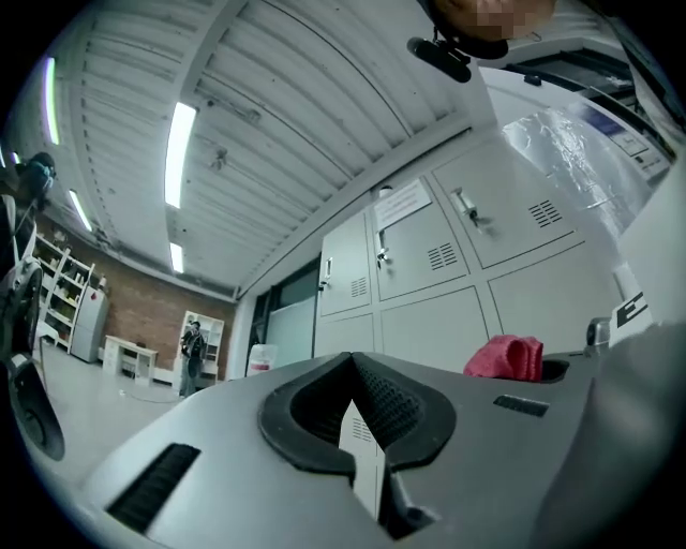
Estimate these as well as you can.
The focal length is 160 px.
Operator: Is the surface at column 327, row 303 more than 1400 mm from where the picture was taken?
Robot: no
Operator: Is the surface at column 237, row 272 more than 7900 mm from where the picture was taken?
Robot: no
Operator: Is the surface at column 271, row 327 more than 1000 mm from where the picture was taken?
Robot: yes
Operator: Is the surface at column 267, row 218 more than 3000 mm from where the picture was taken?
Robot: no
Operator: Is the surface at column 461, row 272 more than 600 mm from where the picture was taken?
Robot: no
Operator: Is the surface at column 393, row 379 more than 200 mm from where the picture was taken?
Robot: no
